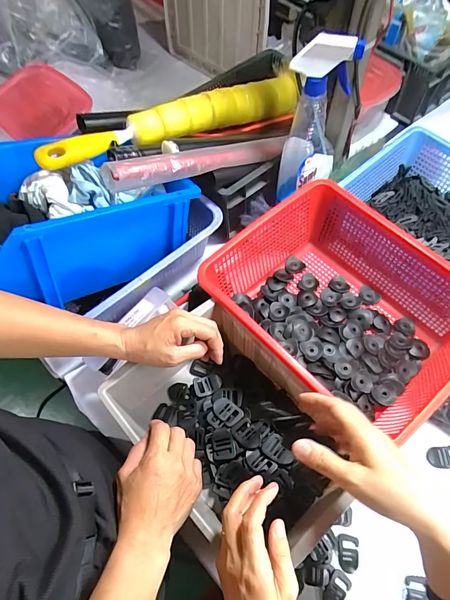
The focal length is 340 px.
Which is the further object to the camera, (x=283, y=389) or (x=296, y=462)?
(x=283, y=389)

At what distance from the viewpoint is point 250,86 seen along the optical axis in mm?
703

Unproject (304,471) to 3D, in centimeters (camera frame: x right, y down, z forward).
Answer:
(10.3, 22.5, 41.1)

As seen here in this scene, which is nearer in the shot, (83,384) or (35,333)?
(35,333)

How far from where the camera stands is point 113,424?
0.489 meters

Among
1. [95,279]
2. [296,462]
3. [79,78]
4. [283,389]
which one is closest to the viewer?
[296,462]

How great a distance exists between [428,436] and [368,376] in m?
0.117

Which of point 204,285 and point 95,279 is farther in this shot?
point 95,279

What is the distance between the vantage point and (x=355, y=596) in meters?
0.361

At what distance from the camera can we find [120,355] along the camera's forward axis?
401 mm

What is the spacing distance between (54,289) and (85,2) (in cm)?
74.4

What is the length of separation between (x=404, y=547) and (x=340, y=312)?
342mm

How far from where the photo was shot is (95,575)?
10.51 inches

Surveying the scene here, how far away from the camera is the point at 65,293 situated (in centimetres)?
50.8

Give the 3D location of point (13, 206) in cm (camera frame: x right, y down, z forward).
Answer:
(-29.8, -12.3, 52.9)

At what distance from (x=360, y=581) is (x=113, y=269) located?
1.782 ft

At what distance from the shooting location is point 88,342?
38.4 centimetres

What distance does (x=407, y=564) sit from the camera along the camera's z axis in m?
0.371

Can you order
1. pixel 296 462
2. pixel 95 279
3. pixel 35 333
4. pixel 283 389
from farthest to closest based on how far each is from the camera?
pixel 95 279 > pixel 283 389 > pixel 296 462 > pixel 35 333

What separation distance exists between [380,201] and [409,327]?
0.836 ft

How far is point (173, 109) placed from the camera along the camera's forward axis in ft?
2.031

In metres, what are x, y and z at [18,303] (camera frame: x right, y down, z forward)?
(-0.219, 0.009, 0.380)

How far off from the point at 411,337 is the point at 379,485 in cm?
35.1
